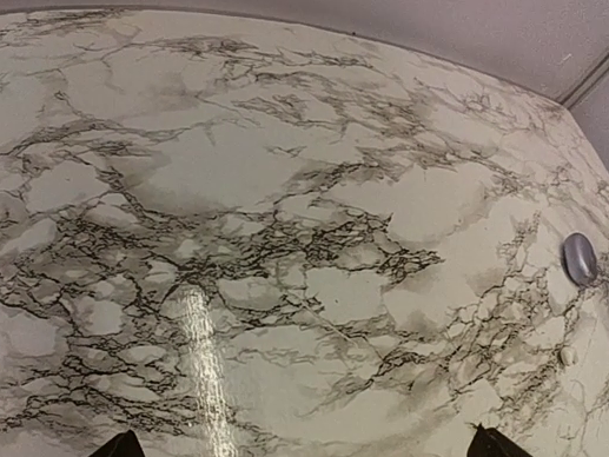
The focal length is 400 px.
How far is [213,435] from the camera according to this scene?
0.19m

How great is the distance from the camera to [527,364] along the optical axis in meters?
0.29

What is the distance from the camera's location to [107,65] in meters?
0.30

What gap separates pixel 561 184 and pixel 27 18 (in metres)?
0.69

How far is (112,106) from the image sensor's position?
0.28 m

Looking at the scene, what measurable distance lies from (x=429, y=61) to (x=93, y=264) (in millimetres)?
497

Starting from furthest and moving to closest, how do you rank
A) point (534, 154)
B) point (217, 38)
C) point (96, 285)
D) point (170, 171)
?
point (534, 154) → point (217, 38) → point (170, 171) → point (96, 285)

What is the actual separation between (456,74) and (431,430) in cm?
48.4

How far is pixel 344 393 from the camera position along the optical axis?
0.747 ft

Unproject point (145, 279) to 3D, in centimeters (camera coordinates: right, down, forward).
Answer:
(-9.5, 3.0, 22.3)

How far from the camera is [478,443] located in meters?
0.09

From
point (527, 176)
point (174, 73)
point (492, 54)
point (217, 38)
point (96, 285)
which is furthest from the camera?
point (492, 54)

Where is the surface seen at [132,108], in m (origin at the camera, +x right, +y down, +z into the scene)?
(-0.136, -0.097, 0.288)

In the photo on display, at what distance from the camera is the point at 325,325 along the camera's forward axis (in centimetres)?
24.8

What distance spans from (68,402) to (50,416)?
0.01 m

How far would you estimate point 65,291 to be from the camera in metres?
0.20

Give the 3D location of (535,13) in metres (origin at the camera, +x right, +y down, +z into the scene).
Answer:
(0.376, -0.358, 0.515)

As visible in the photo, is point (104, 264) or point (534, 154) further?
point (534, 154)

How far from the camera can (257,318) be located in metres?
0.23

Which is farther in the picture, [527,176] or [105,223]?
[527,176]

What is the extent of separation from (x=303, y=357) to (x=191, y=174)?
14.7cm

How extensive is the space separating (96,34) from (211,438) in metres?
0.36

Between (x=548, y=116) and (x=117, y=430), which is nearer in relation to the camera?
(x=117, y=430)
